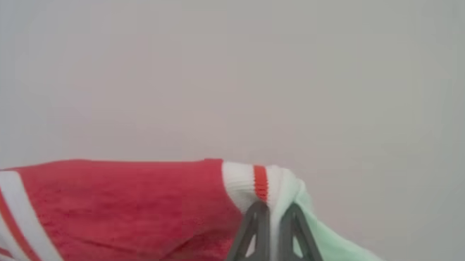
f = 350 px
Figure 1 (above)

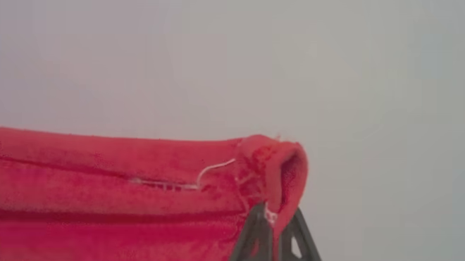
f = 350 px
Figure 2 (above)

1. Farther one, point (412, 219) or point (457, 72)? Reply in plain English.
point (412, 219)
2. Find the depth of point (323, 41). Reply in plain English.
I'd estimate 23.4 cm.
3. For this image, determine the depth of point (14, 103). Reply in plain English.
Roughly 29.7 cm from the viewpoint.
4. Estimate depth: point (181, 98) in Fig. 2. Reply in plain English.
Its depth is about 26.9 cm.
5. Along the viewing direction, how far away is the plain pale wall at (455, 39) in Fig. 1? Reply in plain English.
About 25.6 cm.
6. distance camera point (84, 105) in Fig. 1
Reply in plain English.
Somewhere near 36.8 cm.
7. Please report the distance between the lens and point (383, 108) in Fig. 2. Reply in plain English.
I'd say 24.4 cm.
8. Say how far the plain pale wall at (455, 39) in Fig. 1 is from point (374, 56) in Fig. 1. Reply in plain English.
Looks like 6.1 cm.
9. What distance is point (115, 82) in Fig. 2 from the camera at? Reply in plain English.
27.3 cm or so.
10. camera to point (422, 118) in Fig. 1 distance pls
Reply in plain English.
It's roughly 27.4 cm from the lens.
